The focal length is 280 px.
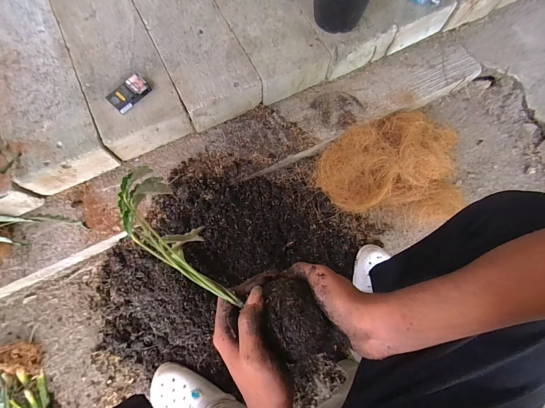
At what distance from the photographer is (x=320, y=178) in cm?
74.9

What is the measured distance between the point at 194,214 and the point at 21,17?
0.717 metres

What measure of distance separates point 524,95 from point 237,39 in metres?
0.816

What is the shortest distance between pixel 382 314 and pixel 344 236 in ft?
1.616

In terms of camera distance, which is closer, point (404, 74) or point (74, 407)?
point (74, 407)

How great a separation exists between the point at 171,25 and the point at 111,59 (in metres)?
0.178

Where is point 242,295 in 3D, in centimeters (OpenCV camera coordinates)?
(-3.1, 9.5, 28.7)

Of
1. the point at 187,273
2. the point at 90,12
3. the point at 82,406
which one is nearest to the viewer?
the point at 187,273

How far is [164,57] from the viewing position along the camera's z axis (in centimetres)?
70.6

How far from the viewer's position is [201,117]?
708 mm

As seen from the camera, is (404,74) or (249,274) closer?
(249,274)

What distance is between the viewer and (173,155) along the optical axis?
740 millimetres

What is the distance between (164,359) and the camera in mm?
643

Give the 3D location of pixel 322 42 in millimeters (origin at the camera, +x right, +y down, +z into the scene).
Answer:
(129, -419, 721)

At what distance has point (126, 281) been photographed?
669 mm

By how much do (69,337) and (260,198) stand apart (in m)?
0.575

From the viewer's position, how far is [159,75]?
0.689m

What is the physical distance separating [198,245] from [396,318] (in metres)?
0.521

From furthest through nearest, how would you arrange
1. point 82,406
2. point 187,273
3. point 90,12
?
point 90,12 > point 82,406 > point 187,273

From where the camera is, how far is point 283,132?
30.03 inches

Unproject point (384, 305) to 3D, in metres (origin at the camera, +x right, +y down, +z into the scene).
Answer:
(0.100, 0.091, 0.249)

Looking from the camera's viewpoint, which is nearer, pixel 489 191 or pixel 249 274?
pixel 249 274

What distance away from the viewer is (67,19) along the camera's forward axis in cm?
74.0
